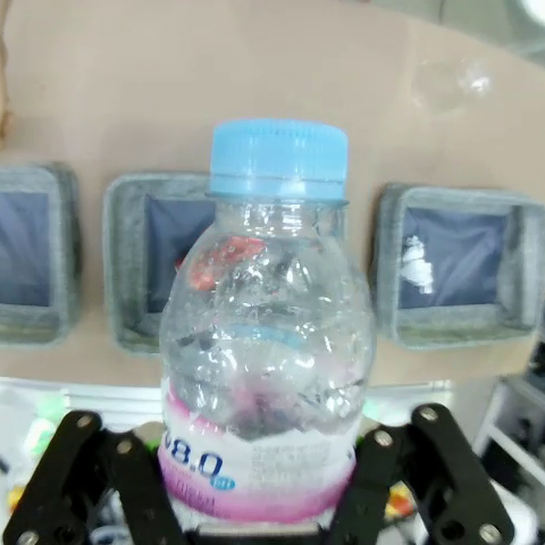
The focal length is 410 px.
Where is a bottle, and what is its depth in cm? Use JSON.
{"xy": [268, 340], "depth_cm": 8.9}
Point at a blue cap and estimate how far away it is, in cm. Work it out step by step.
Location: (262, 158)
Edges: (277, 197), (281, 119)
Size in pixels = sqrt((281 - 277)**2 + (197 - 119)**2) = 78 px
Actual size ~ 1.8 cm
Depth = focal length * actual size / size in pixels = 410 * 1.8 / 78 = 9.5 cm
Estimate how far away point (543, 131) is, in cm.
56.5
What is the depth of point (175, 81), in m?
0.495
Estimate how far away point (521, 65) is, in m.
0.532
